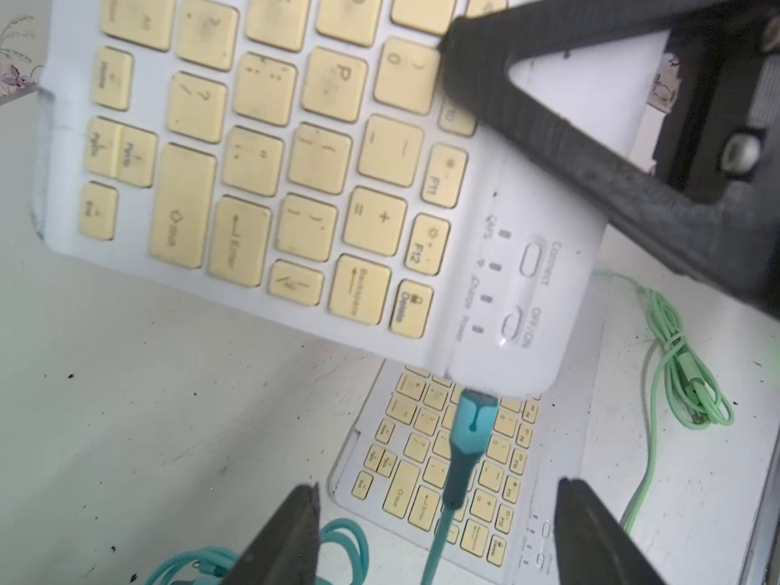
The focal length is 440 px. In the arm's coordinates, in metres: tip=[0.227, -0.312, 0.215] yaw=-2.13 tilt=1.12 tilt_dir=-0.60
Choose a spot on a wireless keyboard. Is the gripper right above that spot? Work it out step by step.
Wireless keyboard: pixel (299, 92)
Going straight down, the gripper lands at: (411, 572)
Offset right in the image ≈ -0.040 m
Offset up in the image ≈ 0.079 m
Image right, in the arm's axes = (cos(yaw), sin(yaw)) = (cos(-2.13), sin(-2.13)) = (-0.531, -0.848)
Image up, in the arm's axes = (-sin(yaw), cos(yaw)) = (0.848, -0.531)
Move = offset right · image right + offset up · image up = -0.040 · (-0.531, -0.848) + 0.079 · (0.848, -0.531) = (0.088, -0.008) m
Goal = tip + move = (0.227, -0.312) + (0.088, -0.008) = (0.315, -0.320) m
Length of the move = √(0.088² + (-0.008)²) = 0.088 m
Lined up (within 0.02 m)? 0.088 ≥ 0.02, so no
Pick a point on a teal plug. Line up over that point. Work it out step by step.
Teal plug: pixel (472, 421)
Going straight down, the gripper lands at: (411, 572)
Offset right in the image ≈ 0.009 m
Offset up in the image ≈ 0.021 m
Image right, in the arm's axes = (cos(yaw), sin(yaw)) = (cos(-2.13), sin(-2.13)) = (-0.531, -0.848)
Image up, in the arm's axes = (-sin(yaw), cos(yaw)) = (0.848, -0.531)
Move = offset right · image right + offset up · image up = 0.009 · (-0.531, -0.848) + 0.021 · (0.848, -0.531) = (0.013, -0.019) m
Goal = tip + move = (0.227, -0.312) + (0.013, -0.019) = (0.240, -0.331) m
Length of the move = √(0.013² + (-0.019)²) = 0.023 m
Lined up before the move (within 0.02 m)? 0.023 ≥ 0.02, so no
